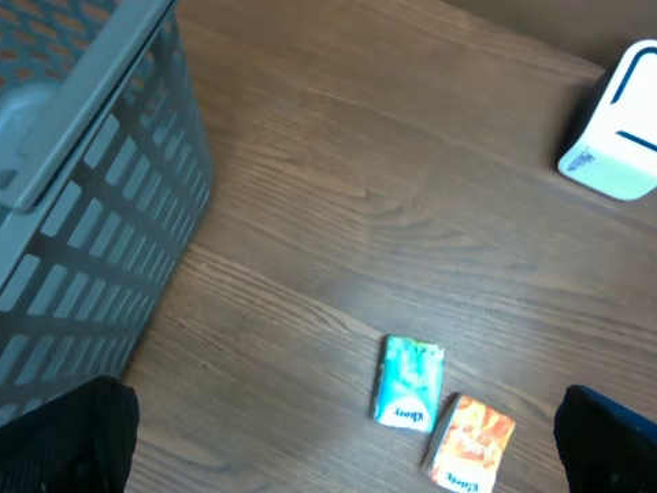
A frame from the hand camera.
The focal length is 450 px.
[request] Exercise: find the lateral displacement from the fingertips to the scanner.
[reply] right 27.3 cm
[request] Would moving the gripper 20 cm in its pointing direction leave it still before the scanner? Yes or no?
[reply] yes
